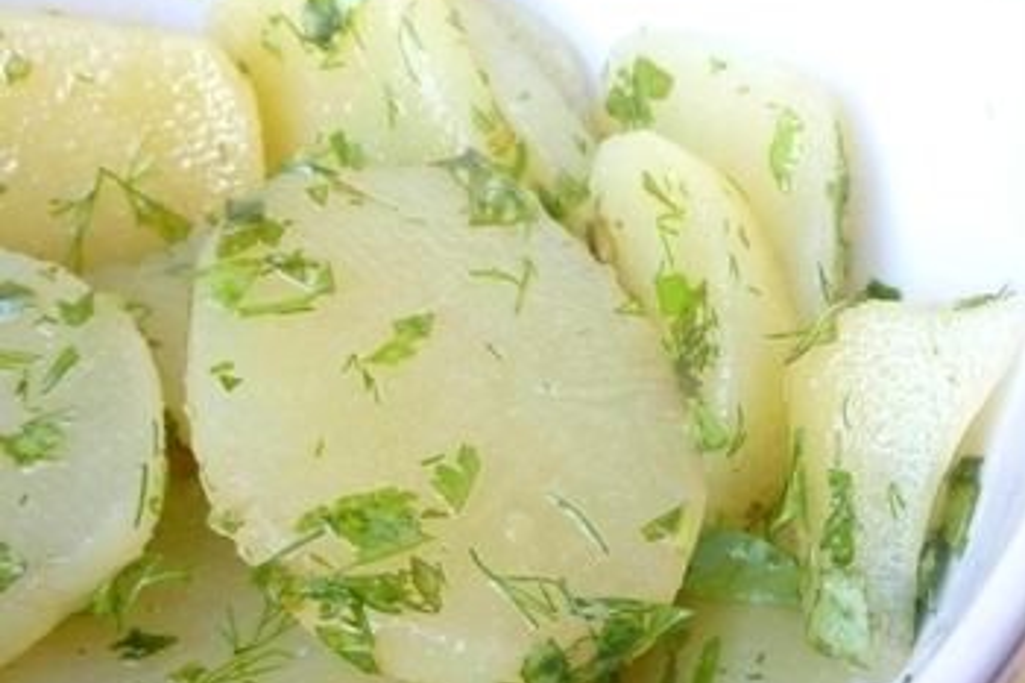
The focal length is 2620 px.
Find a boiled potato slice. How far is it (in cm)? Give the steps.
Position in the image: (440, 432)
Opposite edges: (259, 197), (622, 661)
Size in the image = sqrt((622 - 259)^2 + (661 - 197)^2) = 589 px
Actual size: about 5.1 cm
Depth = focal length * actual size / size in the image = 2620 * 5.1 / 589 = 22.7 cm
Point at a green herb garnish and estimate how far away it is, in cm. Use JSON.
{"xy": [742, 570], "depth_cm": 23.6}
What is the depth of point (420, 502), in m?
0.222
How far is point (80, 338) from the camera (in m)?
0.232
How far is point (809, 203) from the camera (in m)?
0.253
